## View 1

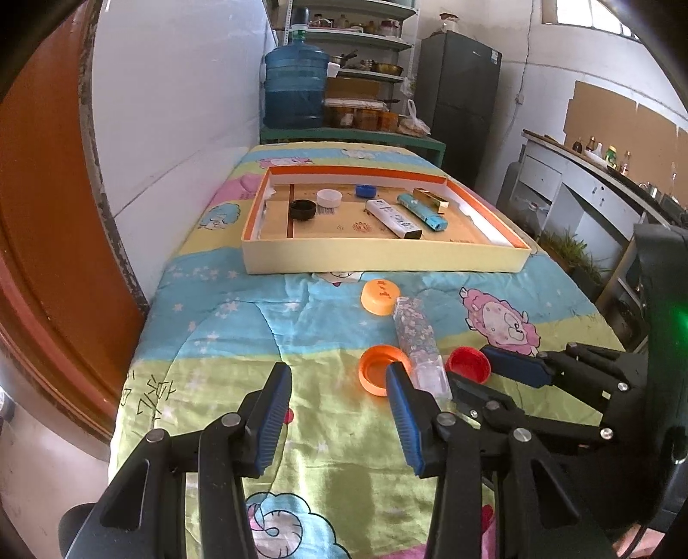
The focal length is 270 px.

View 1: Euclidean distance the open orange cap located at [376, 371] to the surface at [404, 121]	121.0 centimetres
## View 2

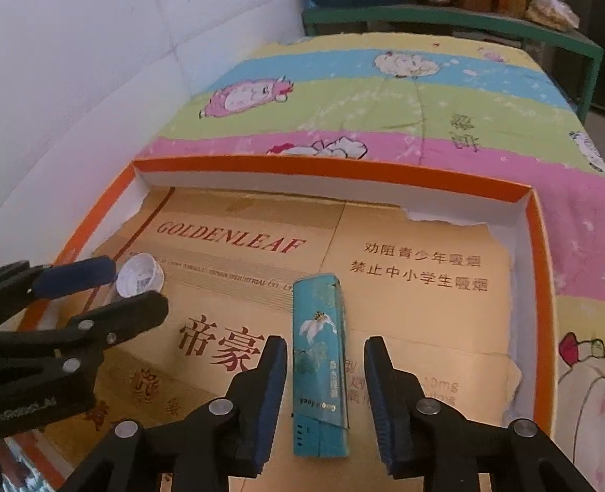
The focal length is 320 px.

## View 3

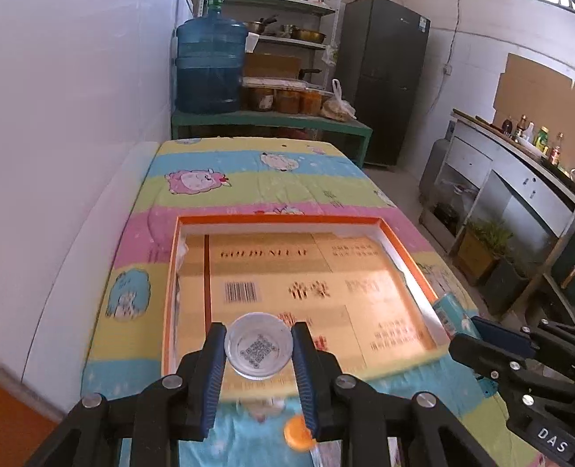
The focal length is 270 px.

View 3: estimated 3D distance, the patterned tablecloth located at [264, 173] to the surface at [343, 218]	22.0 centimetres
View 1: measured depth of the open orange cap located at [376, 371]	15.3 centimetres
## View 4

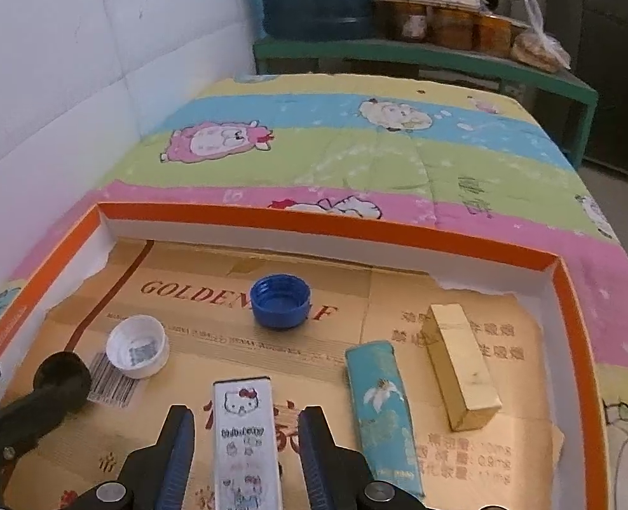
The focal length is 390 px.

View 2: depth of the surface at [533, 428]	5.5 centimetres
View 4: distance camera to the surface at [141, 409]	15.4 centimetres
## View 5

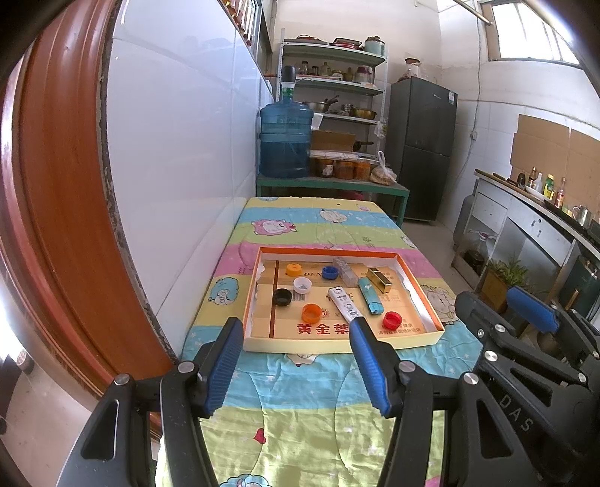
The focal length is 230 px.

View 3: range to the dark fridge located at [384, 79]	175.9 centimetres
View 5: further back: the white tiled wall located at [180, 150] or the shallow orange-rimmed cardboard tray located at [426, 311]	the shallow orange-rimmed cardboard tray
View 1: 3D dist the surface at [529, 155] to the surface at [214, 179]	157.8 centimetres
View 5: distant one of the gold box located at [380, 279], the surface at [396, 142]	the surface at [396, 142]
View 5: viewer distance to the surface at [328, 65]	171.4 centimetres
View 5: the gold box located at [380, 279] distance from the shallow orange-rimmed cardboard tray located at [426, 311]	10.6 centimetres
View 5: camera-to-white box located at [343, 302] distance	36.1 centimetres
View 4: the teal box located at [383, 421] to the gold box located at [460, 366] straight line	4.2 centimetres
